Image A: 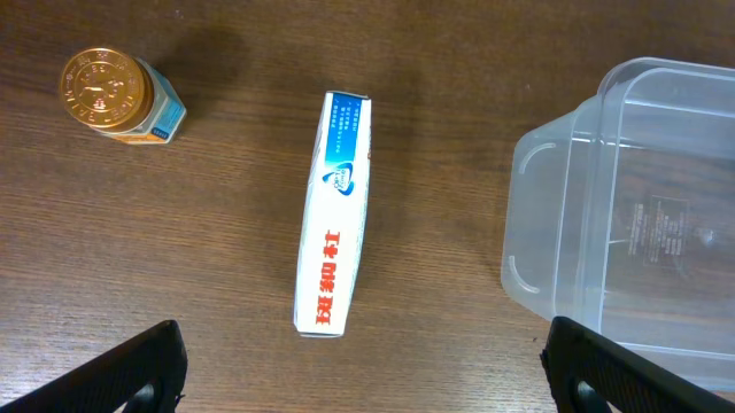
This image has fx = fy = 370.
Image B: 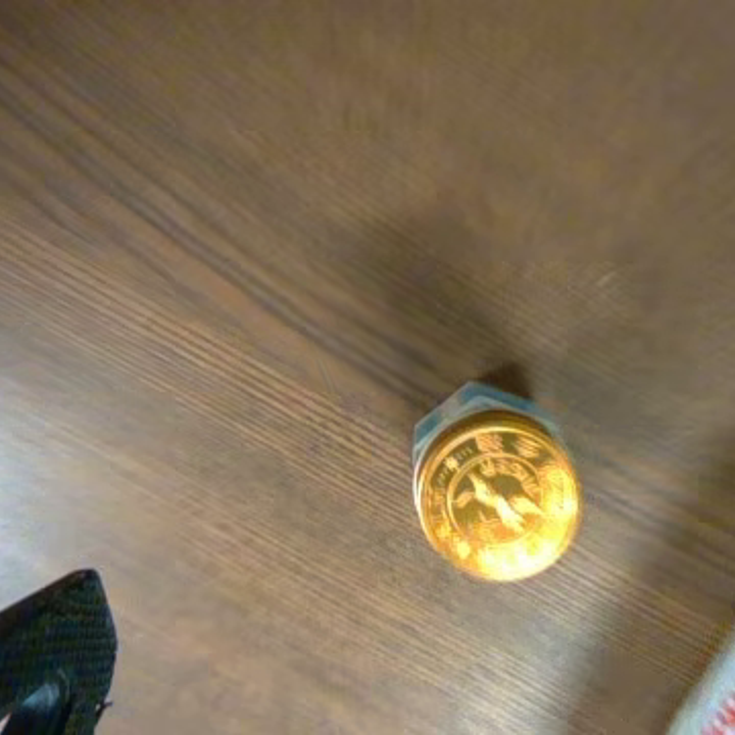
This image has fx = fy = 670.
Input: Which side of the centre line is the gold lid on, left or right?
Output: Right.
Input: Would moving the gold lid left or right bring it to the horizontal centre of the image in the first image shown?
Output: Right.
